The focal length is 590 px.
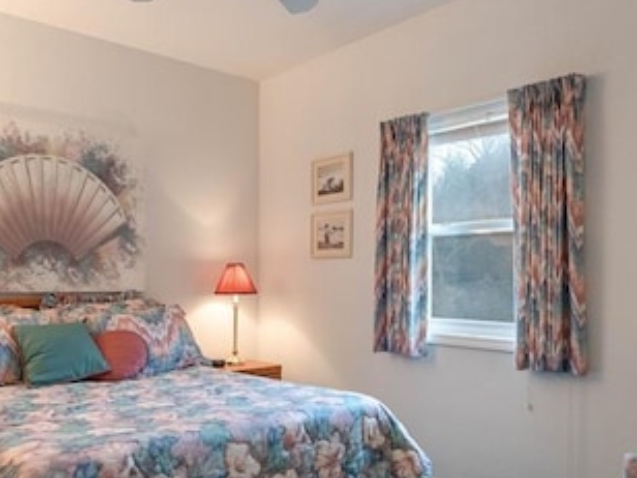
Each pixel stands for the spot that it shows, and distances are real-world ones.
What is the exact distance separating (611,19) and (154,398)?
8.75ft

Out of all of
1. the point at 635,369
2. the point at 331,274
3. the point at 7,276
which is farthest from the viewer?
the point at 331,274

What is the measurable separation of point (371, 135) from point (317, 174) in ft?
1.72

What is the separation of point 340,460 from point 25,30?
10.1ft

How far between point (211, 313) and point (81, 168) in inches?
54.6

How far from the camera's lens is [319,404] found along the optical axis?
2.35 m

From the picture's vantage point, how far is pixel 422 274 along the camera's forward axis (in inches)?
138

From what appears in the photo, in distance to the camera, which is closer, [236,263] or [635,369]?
[635,369]

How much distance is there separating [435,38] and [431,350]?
180 centimetres

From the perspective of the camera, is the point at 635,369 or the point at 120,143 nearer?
the point at 635,369

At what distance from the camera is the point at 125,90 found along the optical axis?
13.0 ft

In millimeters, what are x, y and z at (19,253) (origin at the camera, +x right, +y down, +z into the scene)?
(-1751, 90, 3374)

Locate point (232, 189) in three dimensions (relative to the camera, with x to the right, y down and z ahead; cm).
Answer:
(-66, -37, 452)

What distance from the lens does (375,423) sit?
2.43 m

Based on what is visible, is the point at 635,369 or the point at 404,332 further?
the point at 404,332

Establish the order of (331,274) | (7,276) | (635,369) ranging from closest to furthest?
(635,369)
(7,276)
(331,274)

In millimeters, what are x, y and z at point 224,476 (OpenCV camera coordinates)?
(-318, 799, 1919)

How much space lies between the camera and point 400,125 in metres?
3.61

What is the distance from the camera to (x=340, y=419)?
7.55 ft

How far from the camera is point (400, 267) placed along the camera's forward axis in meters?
3.49

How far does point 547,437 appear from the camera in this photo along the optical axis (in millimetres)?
2928

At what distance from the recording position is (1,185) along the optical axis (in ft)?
10.9

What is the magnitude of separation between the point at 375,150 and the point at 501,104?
86 centimetres
